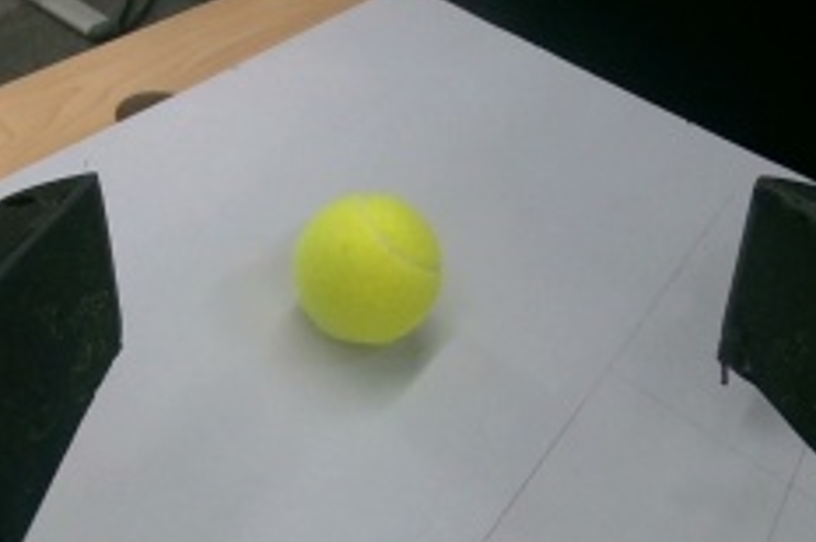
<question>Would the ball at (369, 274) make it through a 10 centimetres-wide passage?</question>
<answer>yep</answer>
